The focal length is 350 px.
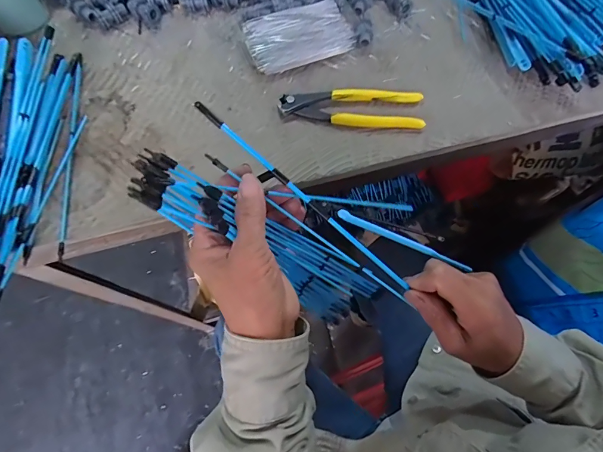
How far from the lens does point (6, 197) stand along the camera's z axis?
1.173 ft

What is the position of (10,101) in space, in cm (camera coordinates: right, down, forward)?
(-29.8, -12.9, 39.1)

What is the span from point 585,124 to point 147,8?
0.576 metres

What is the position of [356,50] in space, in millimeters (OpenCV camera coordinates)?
(73, -223, 444)

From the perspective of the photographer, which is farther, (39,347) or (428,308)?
(39,347)

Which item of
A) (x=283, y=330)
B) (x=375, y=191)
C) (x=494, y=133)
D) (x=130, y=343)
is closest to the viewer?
(x=283, y=330)

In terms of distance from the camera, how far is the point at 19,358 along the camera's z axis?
1051 millimetres

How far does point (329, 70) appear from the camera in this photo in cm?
43.4

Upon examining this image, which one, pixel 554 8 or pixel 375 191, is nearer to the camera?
pixel 554 8

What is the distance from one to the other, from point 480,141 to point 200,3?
1.293 feet

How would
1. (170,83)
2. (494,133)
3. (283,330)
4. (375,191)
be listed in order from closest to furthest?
(283,330), (494,133), (170,83), (375,191)

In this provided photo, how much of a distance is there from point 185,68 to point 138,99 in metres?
0.068

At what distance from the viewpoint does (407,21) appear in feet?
1.505

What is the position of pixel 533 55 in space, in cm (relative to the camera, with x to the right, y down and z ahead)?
(27.2, -19.9, 38.8)

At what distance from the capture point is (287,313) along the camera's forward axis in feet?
0.834

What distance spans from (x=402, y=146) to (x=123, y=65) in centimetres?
35.5

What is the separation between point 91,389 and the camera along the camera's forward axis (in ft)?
3.289

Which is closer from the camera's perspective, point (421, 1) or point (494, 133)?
point (494, 133)

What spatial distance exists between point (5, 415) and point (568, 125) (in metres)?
1.388

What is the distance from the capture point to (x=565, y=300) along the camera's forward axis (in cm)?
56.2

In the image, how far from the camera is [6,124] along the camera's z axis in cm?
37.9

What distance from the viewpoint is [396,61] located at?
433 millimetres

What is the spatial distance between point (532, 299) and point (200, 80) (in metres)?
0.683
